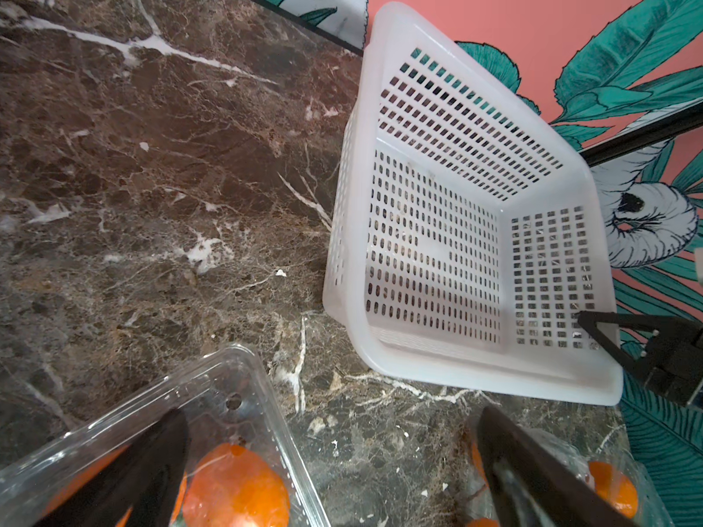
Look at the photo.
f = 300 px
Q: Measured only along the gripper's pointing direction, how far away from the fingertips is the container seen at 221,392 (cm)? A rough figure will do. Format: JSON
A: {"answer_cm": 9}
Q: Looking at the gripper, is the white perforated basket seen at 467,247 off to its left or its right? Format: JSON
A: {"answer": "right"}
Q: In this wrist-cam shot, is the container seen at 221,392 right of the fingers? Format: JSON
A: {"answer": false}
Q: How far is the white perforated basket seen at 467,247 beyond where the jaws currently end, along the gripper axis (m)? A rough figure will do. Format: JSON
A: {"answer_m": 0.29}
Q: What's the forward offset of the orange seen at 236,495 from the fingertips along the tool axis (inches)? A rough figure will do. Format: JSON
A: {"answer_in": 1}
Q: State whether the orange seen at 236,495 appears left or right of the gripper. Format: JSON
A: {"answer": "left"}
